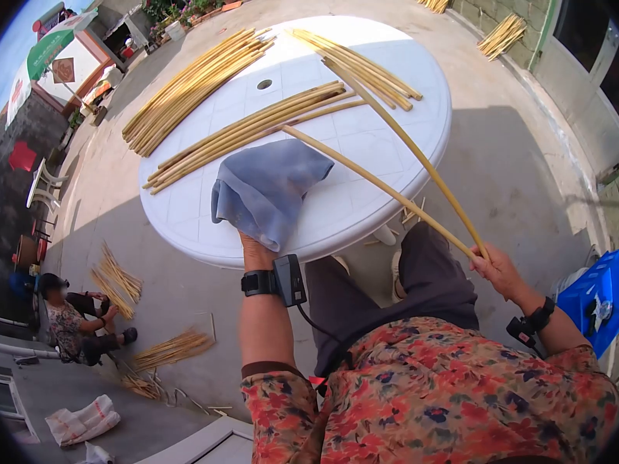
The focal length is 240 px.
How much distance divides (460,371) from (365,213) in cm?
27.1

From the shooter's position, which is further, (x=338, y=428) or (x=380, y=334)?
(x=380, y=334)

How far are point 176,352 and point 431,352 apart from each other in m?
1.465

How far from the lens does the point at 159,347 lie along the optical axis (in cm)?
120.0

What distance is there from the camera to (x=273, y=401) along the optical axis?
220 millimetres

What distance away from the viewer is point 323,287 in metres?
0.599

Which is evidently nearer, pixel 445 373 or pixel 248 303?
pixel 445 373

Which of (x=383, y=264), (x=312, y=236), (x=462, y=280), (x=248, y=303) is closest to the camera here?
(x=248, y=303)

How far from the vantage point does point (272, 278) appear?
339mm

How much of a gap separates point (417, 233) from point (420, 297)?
0.210m

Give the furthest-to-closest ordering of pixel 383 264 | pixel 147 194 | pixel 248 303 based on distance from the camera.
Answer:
pixel 383 264 > pixel 147 194 > pixel 248 303

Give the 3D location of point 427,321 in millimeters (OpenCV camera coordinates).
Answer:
(222, 170, 388)

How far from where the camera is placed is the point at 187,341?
1170 mm

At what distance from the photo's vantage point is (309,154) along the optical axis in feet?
1.160

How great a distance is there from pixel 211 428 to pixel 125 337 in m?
1.130

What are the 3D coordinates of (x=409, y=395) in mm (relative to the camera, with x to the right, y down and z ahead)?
(100, 165, 183)

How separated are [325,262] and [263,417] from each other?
455mm

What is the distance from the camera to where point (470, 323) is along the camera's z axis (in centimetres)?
42.0

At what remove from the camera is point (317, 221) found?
39.2cm

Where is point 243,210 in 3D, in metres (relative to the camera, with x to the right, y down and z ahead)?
(-0.096, -0.031, 0.337)

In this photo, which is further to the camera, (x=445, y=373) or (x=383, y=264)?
(x=383, y=264)

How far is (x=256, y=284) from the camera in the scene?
1.081 ft

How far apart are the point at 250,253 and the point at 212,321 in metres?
1.031
